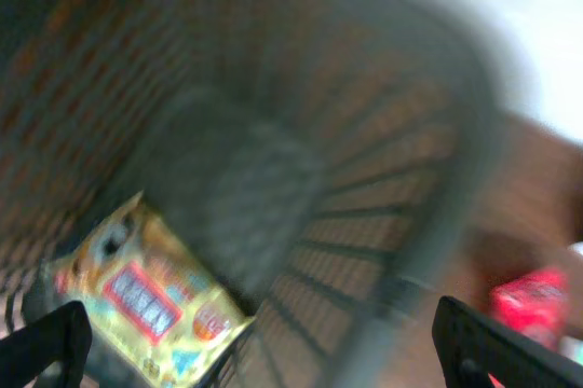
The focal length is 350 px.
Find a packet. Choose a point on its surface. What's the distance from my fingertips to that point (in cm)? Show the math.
Where the fingertips would meet: at (260, 318), depth ≈ 9.5 cm
Packet: at (166, 316), depth ≈ 37.9 cm
Ahead = object depth - fingertip depth = 37.9 - 9.5 = 28.4 cm
Right of the fingertips ≈ -10.5 cm
Down from the fingertips ≈ 9.8 cm
Straight-line distance = √(ahead² + right² + down²) = √(28.4² + (-10.5)² + 9.8²) = 31.8 cm
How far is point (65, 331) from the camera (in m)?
0.083
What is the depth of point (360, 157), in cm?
44.2
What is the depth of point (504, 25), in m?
0.416
